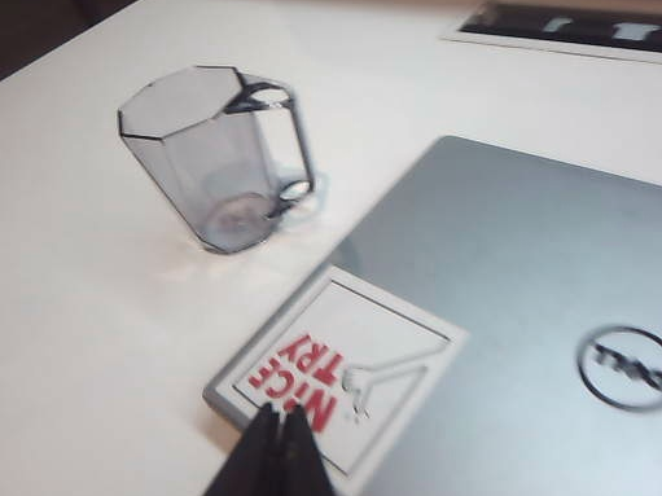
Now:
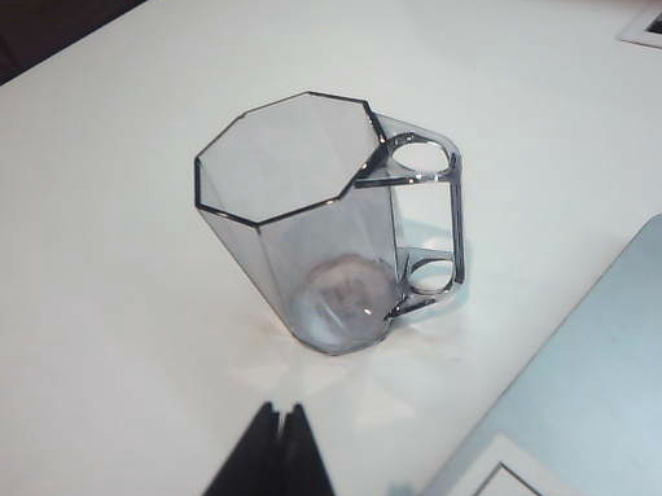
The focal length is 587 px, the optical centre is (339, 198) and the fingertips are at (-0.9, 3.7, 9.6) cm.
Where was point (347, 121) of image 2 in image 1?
[220, 78]
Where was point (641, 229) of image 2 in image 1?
[429, 147]
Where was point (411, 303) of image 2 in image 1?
[281, 207]
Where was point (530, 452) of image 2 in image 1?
[349, 271]
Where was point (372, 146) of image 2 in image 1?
[237, 90]
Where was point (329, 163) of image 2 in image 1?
[208, 103]
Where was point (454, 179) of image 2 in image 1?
[292, 108]
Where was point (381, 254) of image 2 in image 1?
[258, 177]
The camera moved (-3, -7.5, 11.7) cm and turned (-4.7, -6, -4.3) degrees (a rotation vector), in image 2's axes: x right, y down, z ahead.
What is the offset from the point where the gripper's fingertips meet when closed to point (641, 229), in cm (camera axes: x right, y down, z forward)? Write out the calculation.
In image 1: (429, 147)
Lens distortion: small
With the camera's turn undone = (429, 147) rotated by (4.7, 6, 4.3) degrees = (500, 106)
Shift in x = 500 - 641 = -141 px
Pixels from centre = 500 - 339 = 161 px
Depth = (focal length * move right - pixels from centre * move ahead) / shift = (587 * (-3) - 161 * 11.7) / (-141) = (-1761 - 1883.7) / (-141) = -3644.7 / (-141) = 25.8 cm
Right of the camera = (x - centre x) * depth / focal length = (641 - 339) * 25.8 / 587 = 13.3 cm
Down from the camera = (y - centre y) * depth / focal length = (229 - 198) * 25.8 / 587 = 1.4 cm
From the fingertips = (right, down, depth) - fingertips = (13.3, 1.4, 25.8) - (-0.9, 3.7, 9.6) = (14.2, -2.3, 16.2) cm
If I closed now, would that point be between the fingertips? no
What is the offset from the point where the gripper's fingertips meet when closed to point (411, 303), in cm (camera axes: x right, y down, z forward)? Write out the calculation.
In image 1: (281, 207)
Lens distortion: small
With the camera's turn undone = (281, 207) rotated by (4.7, 6, 4.3) degrees = (344, 157)
Shift in y = 157 - 303 = -146 px
Pixels from centre = 157 - 198 = -41 px
Depth = (focal length * move down - pixels from centre * move ahead) / shift = (587 * (-7.5) - (-41) * 11.7) / (-146) = (-4402.5 - (-479.7)) / (-146) = -3922.8 / (-146) = 26.9 cm
Right of the camera = (x - centre x) * depth / focal length = (411 - 339) * 26.9 / 587 = 3.3 cm
Down from the camera = (y - centre y) * depth / focal length = (303 - 198) * 26.9 / 587 = 4.8 cm
From the fingertips = (right, down, depth) - fingertips = (3.3, 4.8, 26.9) - (-0.9, 3.7, 9.6) = (4.2, 1.1, 17.3) cm
If I closed now, would that point be between the fingertips? no
